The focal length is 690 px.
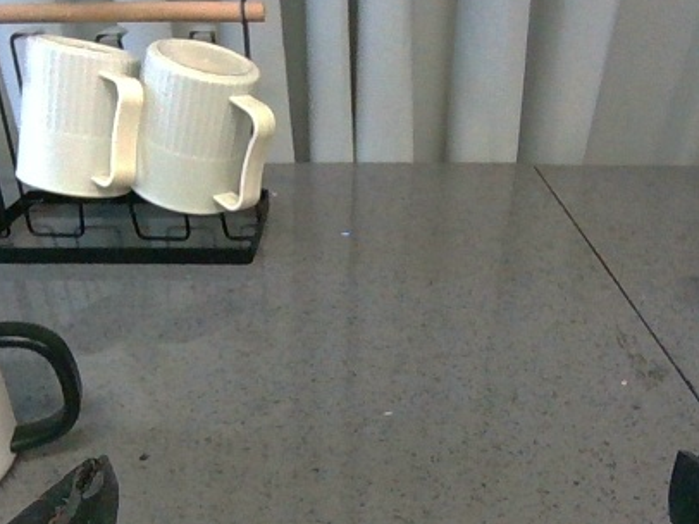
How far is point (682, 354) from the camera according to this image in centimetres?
41.4

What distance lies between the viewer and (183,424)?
344 mm

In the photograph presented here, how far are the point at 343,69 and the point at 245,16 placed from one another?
23.2 centimetres

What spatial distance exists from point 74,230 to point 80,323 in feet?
0.519

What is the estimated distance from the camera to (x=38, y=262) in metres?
0.518

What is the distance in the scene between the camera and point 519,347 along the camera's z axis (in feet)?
1.370

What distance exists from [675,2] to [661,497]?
565mm

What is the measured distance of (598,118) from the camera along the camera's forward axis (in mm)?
749

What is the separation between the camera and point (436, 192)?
0.669m

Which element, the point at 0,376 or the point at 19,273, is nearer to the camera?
the point at 0,376

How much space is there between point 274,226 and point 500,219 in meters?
0.195

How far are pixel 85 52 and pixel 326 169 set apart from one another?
0.321 metres

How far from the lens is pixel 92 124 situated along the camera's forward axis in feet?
1.496

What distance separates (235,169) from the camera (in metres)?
0.471

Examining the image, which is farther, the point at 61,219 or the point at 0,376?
the point at 61,219

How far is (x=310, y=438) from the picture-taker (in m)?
0.337

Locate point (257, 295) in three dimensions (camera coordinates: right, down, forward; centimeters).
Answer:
(-6.4, 2.4, 47.4)

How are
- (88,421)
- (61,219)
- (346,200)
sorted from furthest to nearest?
1. (346,200)
2. (61,219)
3. (88,421)

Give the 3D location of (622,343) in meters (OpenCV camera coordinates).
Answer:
(0.167, 0.051, 0.423)

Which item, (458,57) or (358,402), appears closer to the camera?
(358,402)

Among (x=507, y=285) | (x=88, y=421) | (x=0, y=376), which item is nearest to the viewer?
(x=0, y=376)

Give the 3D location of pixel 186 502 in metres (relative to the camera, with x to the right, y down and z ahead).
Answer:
(-0.073, 0.107, 0.296)

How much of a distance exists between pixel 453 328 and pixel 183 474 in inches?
7.87
